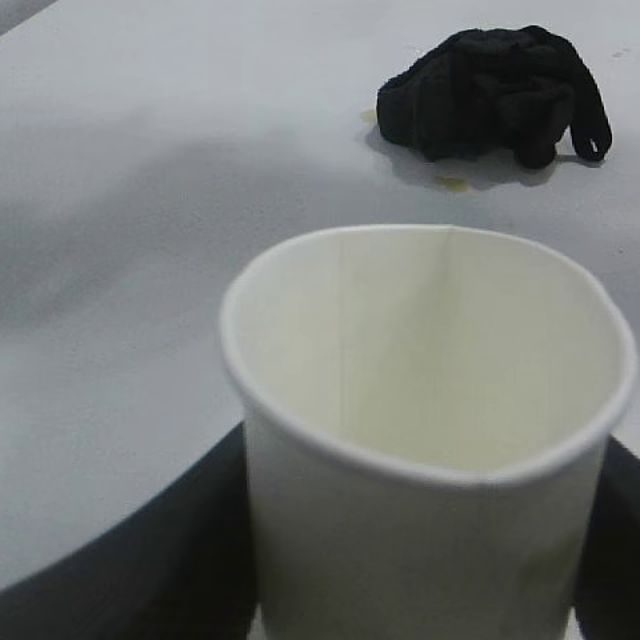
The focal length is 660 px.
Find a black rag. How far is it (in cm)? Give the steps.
Pixel: (495, 87)
Edges: (378, 107), (599, 93)
Span in the image = √((599 - 378)² + (107 - 93)²) = 221 px
Actual span ≈ 9.7 cm
Distance from the camera = focal length · actual span / span in the image = 660 · 9.7 / 221 = 29.0 cm
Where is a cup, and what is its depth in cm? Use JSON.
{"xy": [384, 536], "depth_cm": 7.3}
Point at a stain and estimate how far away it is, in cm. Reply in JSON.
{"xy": [456, 186], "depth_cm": 28.2}
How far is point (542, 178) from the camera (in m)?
0.29
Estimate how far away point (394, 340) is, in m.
0.13
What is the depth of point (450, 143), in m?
0.28
